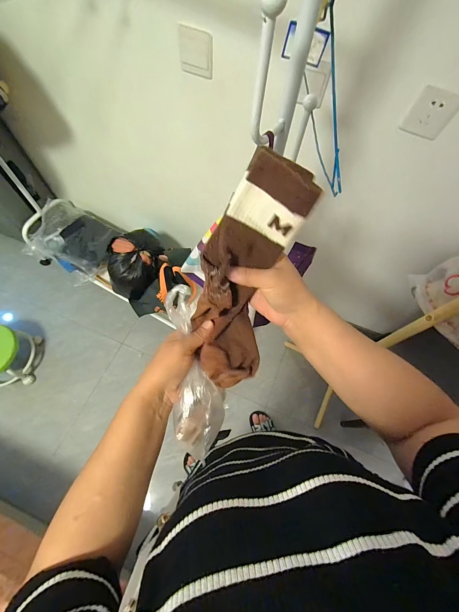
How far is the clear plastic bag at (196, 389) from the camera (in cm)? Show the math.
Endpoints: (183, 284), (195, 462)
Actual span ≈ 23.0 cm
Apparent span = √((195 - 183)² + (462 - 284)²) = 178 px
Focal length ≈ 270 px
Distance from the camera = focal length × actual span / apparent span = 270 × 23.0 / 178 = 34.9 cm
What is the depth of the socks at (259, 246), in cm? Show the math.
Endpoints: (288, 159), (209, 377)
Actual span ≈ 27.1 cm
Apparent span = √((288 - 209)² + (377 - 159)²) = 232 px
Distance from the camera = focal length × actual span / apparent span = 270 × 27.1 / 232 = 31.5 cm
